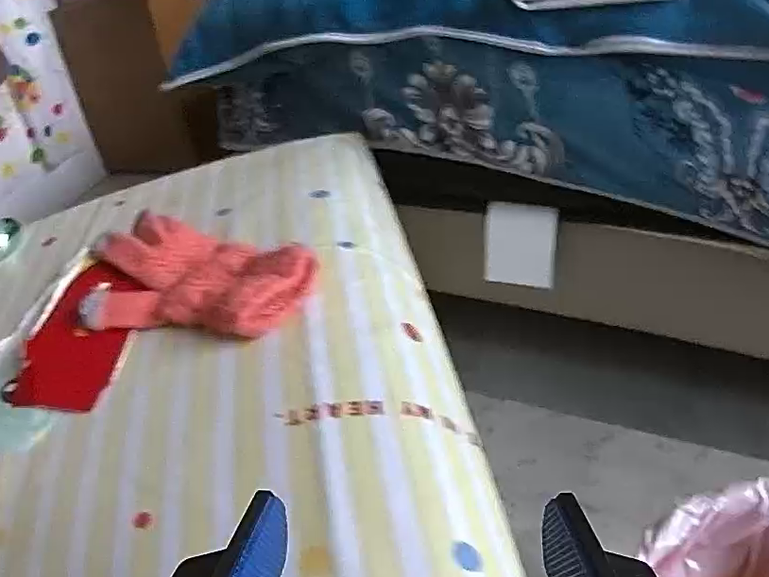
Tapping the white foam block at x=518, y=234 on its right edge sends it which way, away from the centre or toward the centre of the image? toward the centre
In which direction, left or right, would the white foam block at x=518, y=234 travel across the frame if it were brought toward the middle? left
